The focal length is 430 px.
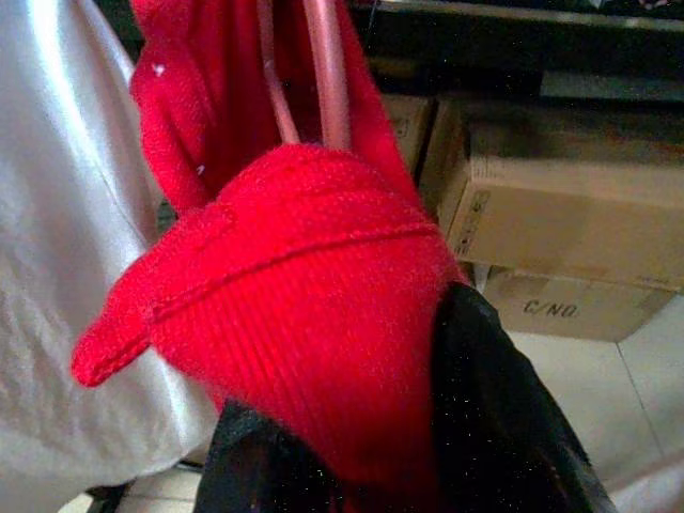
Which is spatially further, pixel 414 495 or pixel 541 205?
pixel 541 205

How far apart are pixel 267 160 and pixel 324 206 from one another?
14 mm

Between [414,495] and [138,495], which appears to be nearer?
[414,495]

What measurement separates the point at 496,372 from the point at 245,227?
41 millimetres

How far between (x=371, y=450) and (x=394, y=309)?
2.0cm

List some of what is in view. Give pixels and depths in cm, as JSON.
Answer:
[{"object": "cardboard box", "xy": [557, 305], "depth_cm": 87.9}]

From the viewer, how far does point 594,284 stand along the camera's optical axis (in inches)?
32.48

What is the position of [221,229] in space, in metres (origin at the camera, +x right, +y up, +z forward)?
(-0.017, 0.003, 0.062)

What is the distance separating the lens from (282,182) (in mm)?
63

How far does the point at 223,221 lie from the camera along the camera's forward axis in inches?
2.45

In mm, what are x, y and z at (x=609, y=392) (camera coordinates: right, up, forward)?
(544, -288, 882)

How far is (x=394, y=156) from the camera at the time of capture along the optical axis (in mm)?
108

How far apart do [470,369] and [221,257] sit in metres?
0.038

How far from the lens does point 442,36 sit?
466mm

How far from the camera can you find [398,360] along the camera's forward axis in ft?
0.198

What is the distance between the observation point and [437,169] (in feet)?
3.098

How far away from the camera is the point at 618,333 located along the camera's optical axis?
92.3 centimetres
